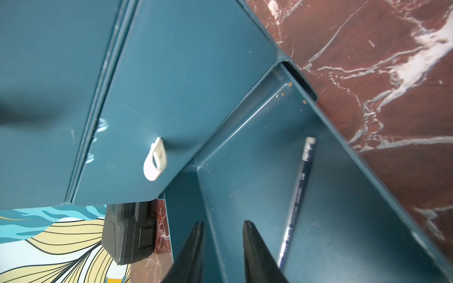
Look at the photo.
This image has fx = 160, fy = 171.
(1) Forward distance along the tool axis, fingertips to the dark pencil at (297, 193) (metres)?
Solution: 0.045 m
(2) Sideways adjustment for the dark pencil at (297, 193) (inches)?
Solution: right 2.6 in
